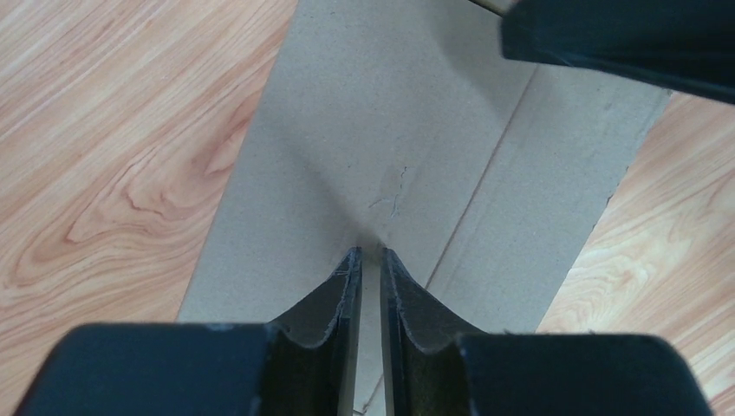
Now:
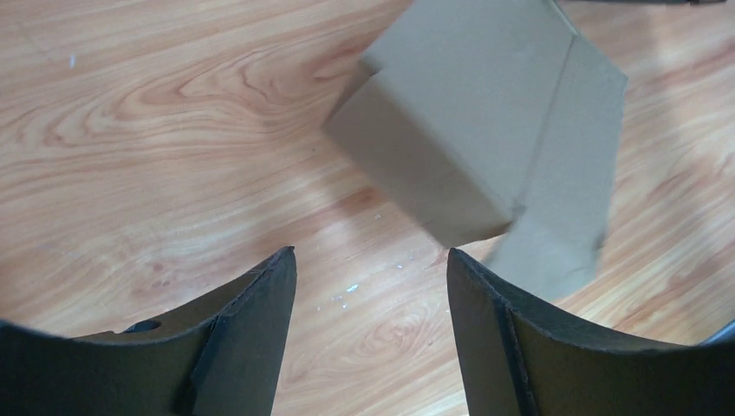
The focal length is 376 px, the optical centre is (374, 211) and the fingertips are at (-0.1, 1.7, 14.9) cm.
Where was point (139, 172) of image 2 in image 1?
[64, 333]
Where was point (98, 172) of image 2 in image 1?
[24, 344]
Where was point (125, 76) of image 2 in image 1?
[9, 240]
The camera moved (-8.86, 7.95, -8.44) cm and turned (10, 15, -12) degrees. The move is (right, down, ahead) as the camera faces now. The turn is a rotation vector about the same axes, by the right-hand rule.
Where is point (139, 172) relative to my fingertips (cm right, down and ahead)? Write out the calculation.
Same point in image 1: (64, 333)
Lens distortion: small
Without the rotation = (64, 333) rotated by (-10, -15, 12) degrees = (-231, 357)
Shift in x = -231 − 139 = -370 px
Pixels from centre = -231 − 374 = -605 px
Depth = (focal length × move right − pixels from centre × move ahead) ÷ shift = (376 × (-8.86) − (-605) × (-8.44)) ÷ (-370) = (-3331.36 − 5106.2) ÷ (-370) = -8437.56 ÷ (-370) = 22.8 cm
Right of the camera ≈ -14.4 cm
Down from the camera ≈ -2.4 cm
From the fingertips = (right, down, depth) − fingertips = (-14.4, -2.4, 22.8) − (-0.1, 1.7, 14.9) = (-14.3, -4.1, 7.9) cm
Between the fingers? no
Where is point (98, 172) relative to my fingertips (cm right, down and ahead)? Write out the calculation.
Same point in image 1: (24, 344)
Lens distortion: small
Without the rotation = (24, 344) rotated by (-10, -15, 12) degrees = (-319, 366)
Shift in x = -319 − 98 = -417 px
Pixels from centre = -319 − 374 = -693 px
Depth = (focal length × move right − pixels from centre × move ahead) ÷ shift = (376 × (-8.86) − (-693) × (-8.44)) ÷ (-417) = (-3331.36 − 5848.92) ÷ (-417) = -9180.28 ÷ (-417) = 22.0 cm
Right of the camera ≈ -16.4 cm
Down from the camera ≈ -2.3 cm
From the fingertips = (right, down, depth) − fingertips = (-16.4, -2.3, 22.0) − (-0.1, 1.7, 14.9) = (-16.3, -4.0, 7.1) cm
Between the fingers? no
